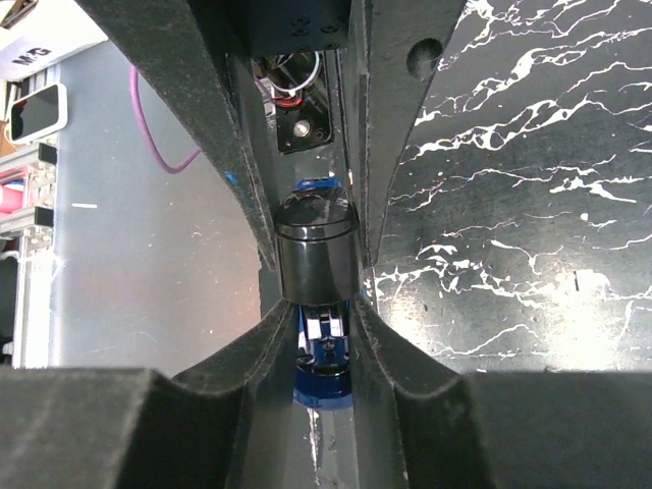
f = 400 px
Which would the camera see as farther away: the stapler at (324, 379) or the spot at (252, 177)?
stapler at (324, 379)

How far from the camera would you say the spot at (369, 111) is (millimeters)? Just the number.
99

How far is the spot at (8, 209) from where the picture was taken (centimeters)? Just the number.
67.2

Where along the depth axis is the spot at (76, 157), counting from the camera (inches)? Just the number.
25.2

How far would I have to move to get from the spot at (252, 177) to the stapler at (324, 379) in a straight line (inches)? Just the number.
2.9

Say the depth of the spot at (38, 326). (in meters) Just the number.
0.622

